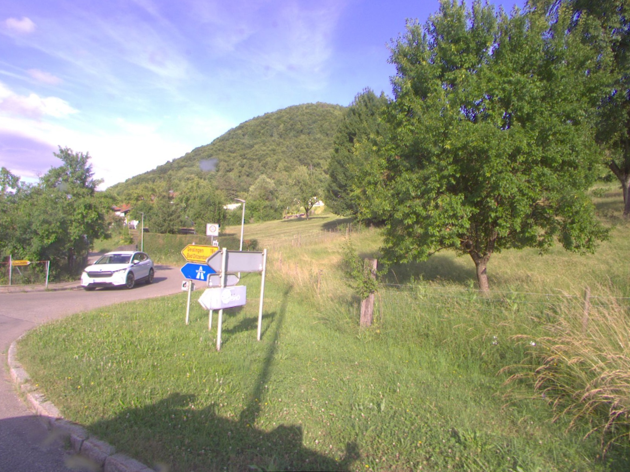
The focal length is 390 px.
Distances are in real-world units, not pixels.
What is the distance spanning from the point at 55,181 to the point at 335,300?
54.4 ft

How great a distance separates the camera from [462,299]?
917cm

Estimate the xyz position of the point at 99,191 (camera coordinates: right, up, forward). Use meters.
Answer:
(-11.68, 2.31, 20.60)

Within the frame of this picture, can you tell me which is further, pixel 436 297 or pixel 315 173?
pixel 315 173

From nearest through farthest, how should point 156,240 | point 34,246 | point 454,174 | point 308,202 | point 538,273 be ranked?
point 454,174 → point 538,273 → point 34,246 → point 156,240 → point 308,202

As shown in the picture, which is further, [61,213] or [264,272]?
[61,213]

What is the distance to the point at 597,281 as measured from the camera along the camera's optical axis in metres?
11.5

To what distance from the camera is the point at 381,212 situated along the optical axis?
380 inches

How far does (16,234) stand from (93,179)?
542cm

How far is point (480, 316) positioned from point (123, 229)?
2170 inches

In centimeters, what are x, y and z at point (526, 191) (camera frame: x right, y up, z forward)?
(460, 93, 862)

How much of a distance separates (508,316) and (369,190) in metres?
4.36

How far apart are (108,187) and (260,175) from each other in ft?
187

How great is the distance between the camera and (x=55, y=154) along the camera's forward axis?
756 inches

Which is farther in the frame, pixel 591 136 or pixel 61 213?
pixel 61 213

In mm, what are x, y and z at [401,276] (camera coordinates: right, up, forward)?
(3106, -1427, 14083)

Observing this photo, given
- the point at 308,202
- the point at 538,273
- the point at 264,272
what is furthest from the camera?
the point at 308,202

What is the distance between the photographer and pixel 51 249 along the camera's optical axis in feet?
57.6

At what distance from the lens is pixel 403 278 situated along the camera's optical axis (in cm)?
1428

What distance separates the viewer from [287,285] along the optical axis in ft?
49.0

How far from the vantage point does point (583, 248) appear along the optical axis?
969 cm

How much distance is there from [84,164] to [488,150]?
1957 centimetres

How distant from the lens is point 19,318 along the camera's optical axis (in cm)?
845
